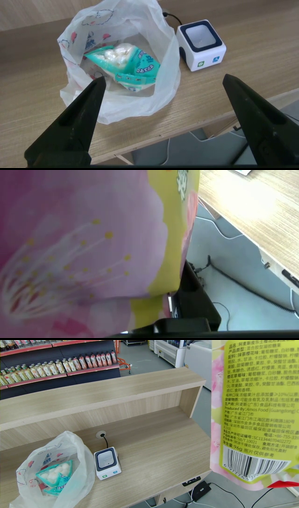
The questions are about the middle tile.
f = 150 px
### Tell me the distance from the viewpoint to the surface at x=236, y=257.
1.101 meters

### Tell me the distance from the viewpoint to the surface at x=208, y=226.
1.266 meters

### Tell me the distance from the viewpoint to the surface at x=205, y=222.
1.292 meters

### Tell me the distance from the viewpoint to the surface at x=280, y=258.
0.394 meters

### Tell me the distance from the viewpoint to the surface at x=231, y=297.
1.064 meters

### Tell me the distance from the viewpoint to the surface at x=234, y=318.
1.016 meters

